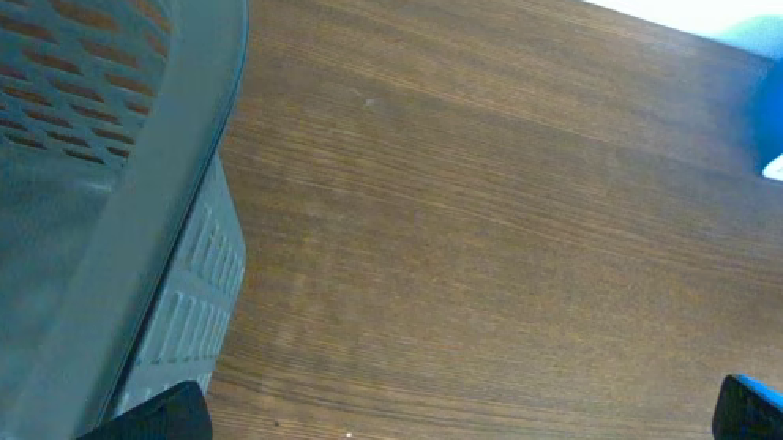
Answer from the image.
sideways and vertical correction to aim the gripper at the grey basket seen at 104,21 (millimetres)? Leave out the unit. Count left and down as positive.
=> [+146, -57]
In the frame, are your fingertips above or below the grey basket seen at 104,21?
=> below
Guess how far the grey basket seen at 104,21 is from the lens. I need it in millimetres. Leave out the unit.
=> 205
